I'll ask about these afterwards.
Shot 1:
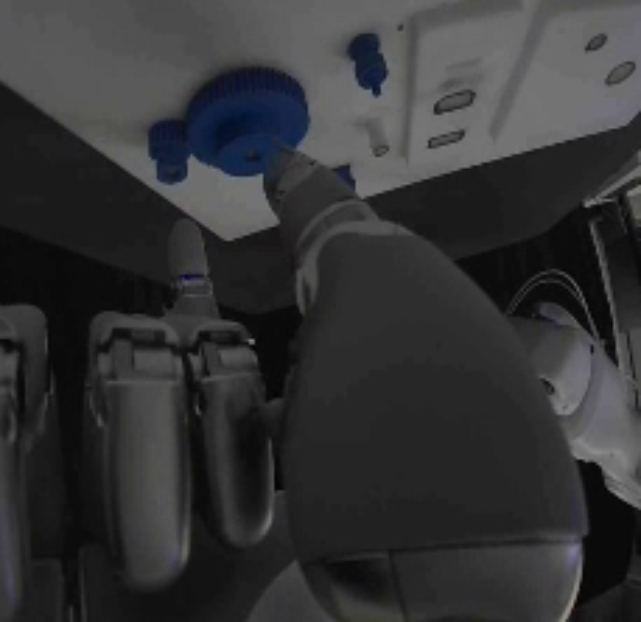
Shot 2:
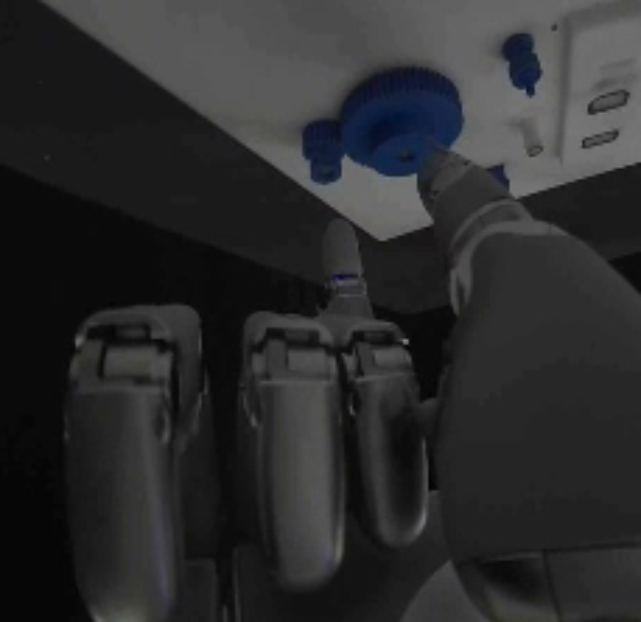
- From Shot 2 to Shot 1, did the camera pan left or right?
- right
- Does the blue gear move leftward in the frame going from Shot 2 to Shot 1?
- yes
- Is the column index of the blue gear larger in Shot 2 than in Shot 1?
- yes
